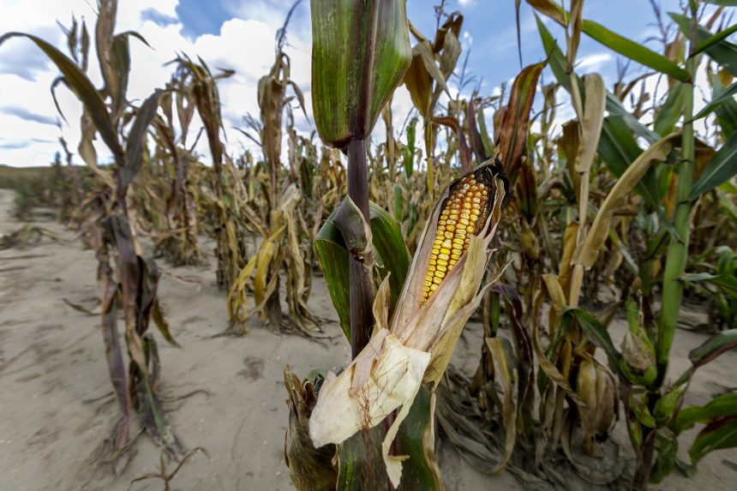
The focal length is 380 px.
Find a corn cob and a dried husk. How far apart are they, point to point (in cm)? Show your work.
Corn cob: pixel (457, 225), depth ≈ 35.7 cm
Dried husk: pixel (407, 339), depth ≈ 31.7 cm
Gap across the image ≈ 11.1 cm
Depth gap = 35.7 − 31.7 = 4.0 cm
Distance = √(gap across the image² + depth gap²) = √(11.1² + 4.0²) = 11.8 cm
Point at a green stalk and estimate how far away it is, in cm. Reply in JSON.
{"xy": [681, 230], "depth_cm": 54.2}
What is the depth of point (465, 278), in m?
0.325
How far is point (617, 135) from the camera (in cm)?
60.6
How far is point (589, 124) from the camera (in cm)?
54.3
